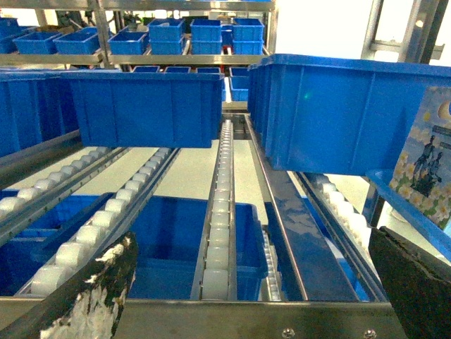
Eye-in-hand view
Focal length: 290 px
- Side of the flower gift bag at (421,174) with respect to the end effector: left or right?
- right
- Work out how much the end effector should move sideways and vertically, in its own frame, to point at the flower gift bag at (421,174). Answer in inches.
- 9 inches to the right; 4 inches down
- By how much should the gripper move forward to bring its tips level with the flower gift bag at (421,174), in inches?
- 8 inches
